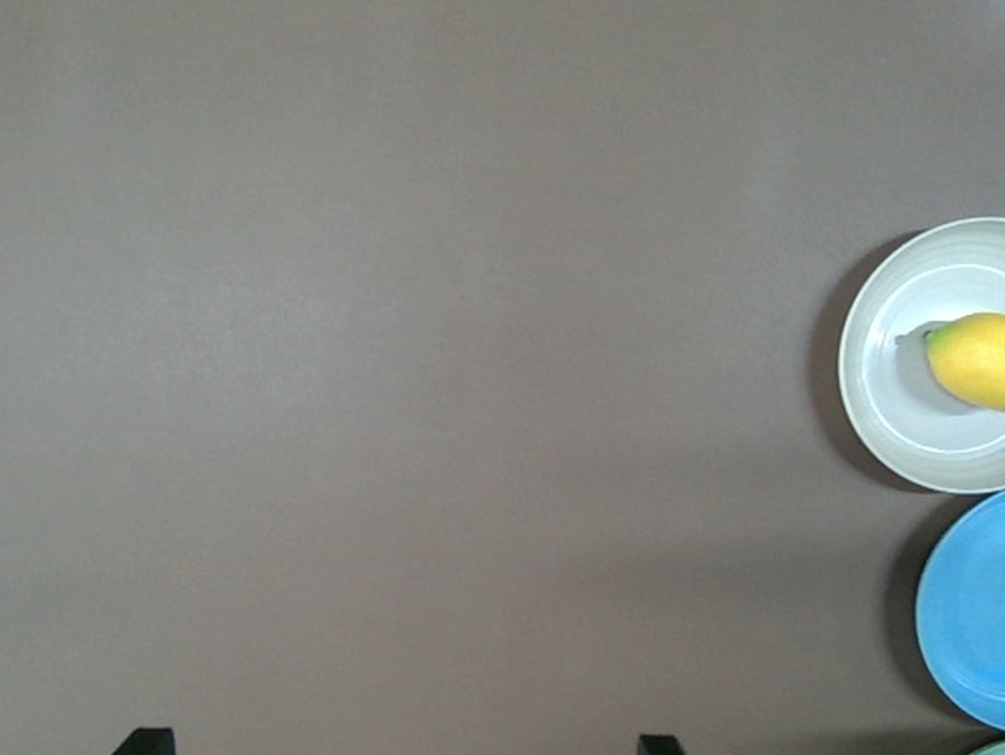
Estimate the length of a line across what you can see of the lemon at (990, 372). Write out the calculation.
Physical size ≈ 6.2 cm
Opposite edges: (984, 407), (1002, 316)
Size in pixels = √((1002 − 984)² + (407 − 316)²) = 93 px
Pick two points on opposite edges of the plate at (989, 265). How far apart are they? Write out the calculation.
Physical size ≈ 19.6 cm
Opposite edges: (966, 221), (966, 491)
Size in pixels = 491 − 221 = 270 px
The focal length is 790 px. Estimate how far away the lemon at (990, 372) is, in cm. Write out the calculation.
Depth = focal length × physical size ÷ size in pixels = 790 × 6.2 ÷ 93 = 52.7 cm
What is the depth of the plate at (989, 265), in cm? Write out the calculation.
Depth = focal length × physical size ÷ size in pixels = 790 × 19.6 ÷ 270 = 57.3 cm
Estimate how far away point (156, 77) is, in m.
0.578
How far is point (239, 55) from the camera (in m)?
0.575
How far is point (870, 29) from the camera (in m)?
0.558
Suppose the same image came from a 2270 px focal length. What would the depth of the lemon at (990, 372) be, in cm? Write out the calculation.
Depth = focal length × physical size ÷ size in pixels = 2270 × 6.2 ÷ 93 = 151.3 cm
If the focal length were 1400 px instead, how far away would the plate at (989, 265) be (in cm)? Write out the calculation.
Depth = focal length × physical size ÷ size in pixels = 1400 × 19.6 ÷ 270 = 101.6 cm
